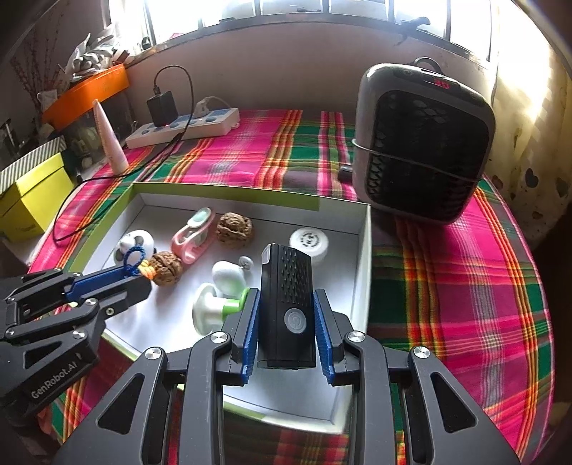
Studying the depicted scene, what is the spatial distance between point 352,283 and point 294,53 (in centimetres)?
44.7

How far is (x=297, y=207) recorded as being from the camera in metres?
0.170

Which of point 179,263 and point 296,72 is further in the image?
point 296,72

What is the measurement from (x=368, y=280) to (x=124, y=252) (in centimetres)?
19.0

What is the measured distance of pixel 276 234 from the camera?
7.11 inches

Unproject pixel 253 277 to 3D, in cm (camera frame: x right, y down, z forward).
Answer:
(-2.3, 2.8, 15.8)

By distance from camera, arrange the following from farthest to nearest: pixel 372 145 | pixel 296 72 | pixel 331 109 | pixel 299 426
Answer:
pixel 331 109, pixel 296 72, pixel 372 145, pixel 299 426

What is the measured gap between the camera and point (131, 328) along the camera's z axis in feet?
0.437

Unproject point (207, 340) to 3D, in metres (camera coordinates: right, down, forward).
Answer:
(-0.030, 0.039, 0.075)

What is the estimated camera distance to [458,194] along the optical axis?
0.439ft

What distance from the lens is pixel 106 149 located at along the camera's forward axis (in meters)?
0.253

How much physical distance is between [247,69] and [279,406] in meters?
0.538

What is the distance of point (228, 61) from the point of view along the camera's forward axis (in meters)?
0.351

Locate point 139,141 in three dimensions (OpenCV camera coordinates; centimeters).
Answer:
(-29.9, -20.3, 34.7)

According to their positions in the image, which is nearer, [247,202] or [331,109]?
[247,202]

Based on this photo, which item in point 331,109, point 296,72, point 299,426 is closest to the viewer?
point 299,426

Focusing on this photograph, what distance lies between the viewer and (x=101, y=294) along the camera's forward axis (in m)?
0.092

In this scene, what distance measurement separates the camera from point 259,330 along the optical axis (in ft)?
0.323

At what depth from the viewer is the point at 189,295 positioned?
15.2 cm

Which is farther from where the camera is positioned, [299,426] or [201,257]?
[201,257]

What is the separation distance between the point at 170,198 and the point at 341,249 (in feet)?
0.561

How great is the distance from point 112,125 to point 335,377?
65.7cm

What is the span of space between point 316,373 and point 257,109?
0.456 meters
